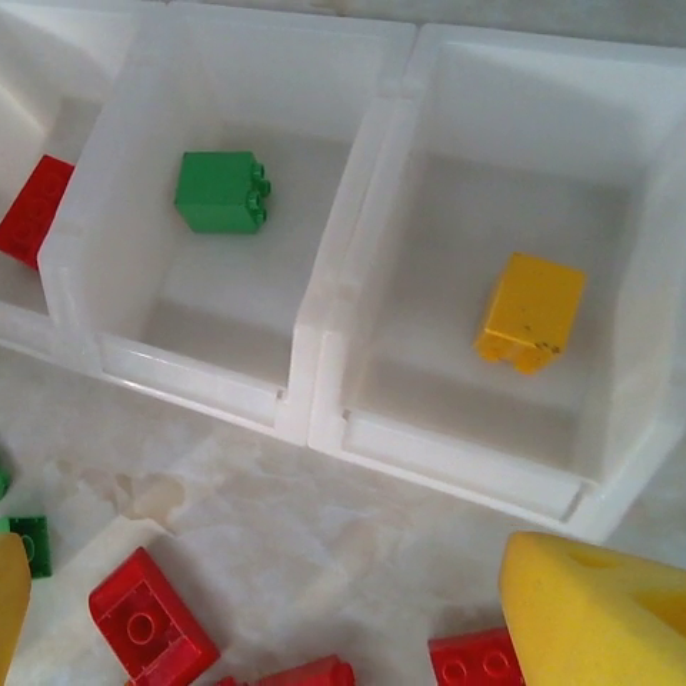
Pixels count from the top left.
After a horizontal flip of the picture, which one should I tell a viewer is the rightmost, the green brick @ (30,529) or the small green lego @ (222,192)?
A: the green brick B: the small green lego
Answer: A
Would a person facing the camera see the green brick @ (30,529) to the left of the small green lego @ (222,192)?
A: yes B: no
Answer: B
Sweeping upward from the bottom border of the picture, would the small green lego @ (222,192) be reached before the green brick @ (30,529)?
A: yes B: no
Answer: B
